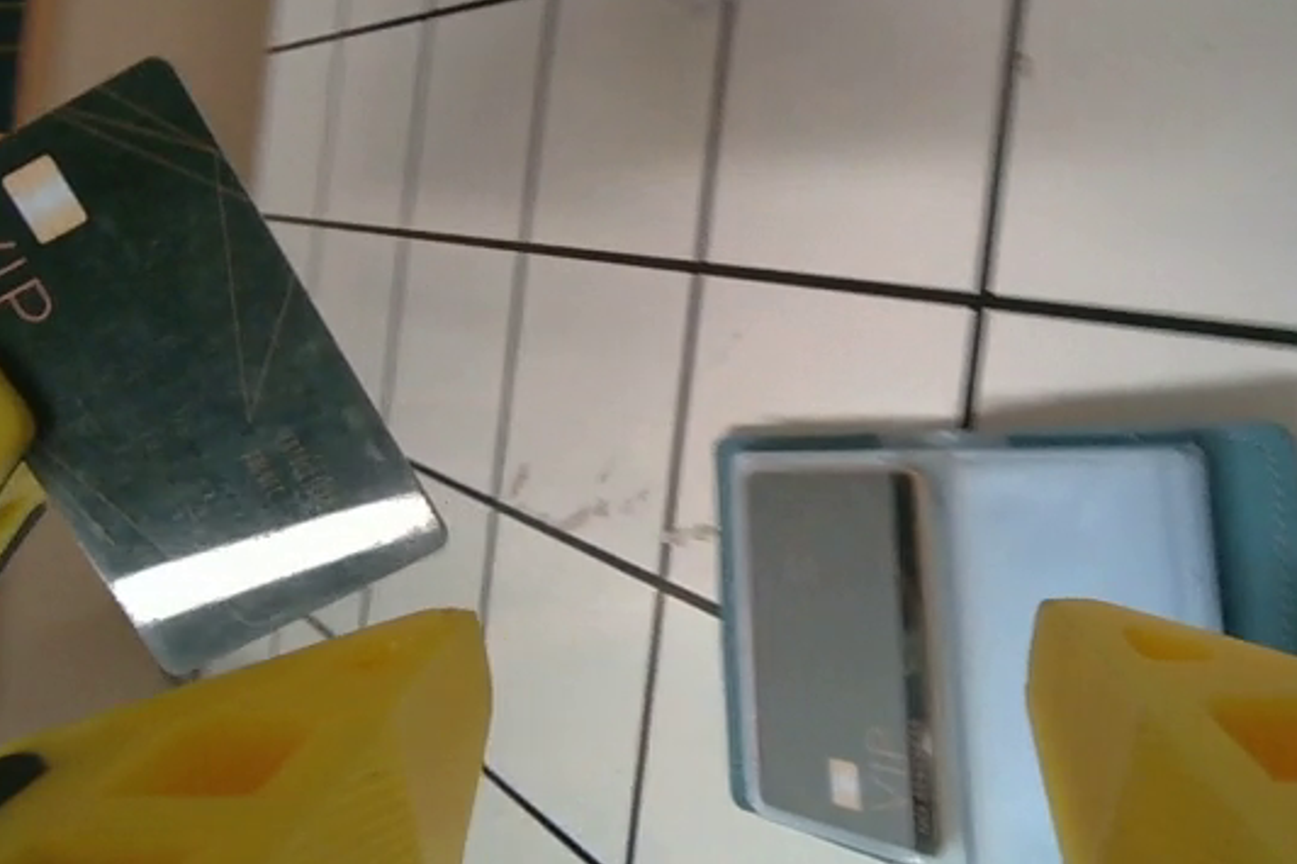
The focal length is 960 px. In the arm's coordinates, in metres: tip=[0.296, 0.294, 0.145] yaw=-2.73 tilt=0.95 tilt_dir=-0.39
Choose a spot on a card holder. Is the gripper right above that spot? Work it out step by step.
Card holder: pixel (1081, 556)
Going straight down, the gripper lands at: (1195, 553)
Gap right in the image ≈ -0.023 m
Gap up in the image ≈ -0.002 m
Image right, in the arm's axes = (cos(yaw), sin(yaw)) = (cos(-2.73), sin(-2.73)) = (-0.916, -0.400)
Image up, in the arm's axes = (-sin(yaw), cos(yaw)) = (0.400, -0.916)
Move = gap right · image right + gap up · image up = -0.023 · (-0.916, -0.400) + (-0.002) · (0.400, -0.916) = (0.020, 0.011) m
Target = tip + move = (0.296, 0.294) + (0.020, 0.011) = (0.316, 0.305) m
Length of the move = √(0.020² + 0.011²) = 0.023 m
Lined up (within 0.02 m)? 0.023 ≥ 0.02, so no
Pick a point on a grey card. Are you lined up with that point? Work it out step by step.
Grey card: pixel (831, 646)
Going straight down, the gripper lands at: (1195, 553)
Gap right in the image ≈ -0.092 m
Gap up in the image ≈ -0.029 m
Image right, in the arm's axes = (cos(yaw), sin(yaw)) = (cos(-2.73), sin(-2.73)) = (-0.916, -0.400)
Image up, in the arm's axes = (-sin(yaw), cos(yaw)) = (0.400, -0.916)
Move = gap right · image right + gap up · image up = -0.092 · (-0.916, -0.400) + (-0.029) · (0.400, -0.916) = (0.073, 0.063) m
Target = tip + move = (0.296, 0.294) + (0.073, 0.063) = (0.369, 0.357) m
Length of the move = √(0.073² + 0.063²) = 0.096 m
Lined up (within 0.02 m)? 0.096 ≥ 0.02, so no
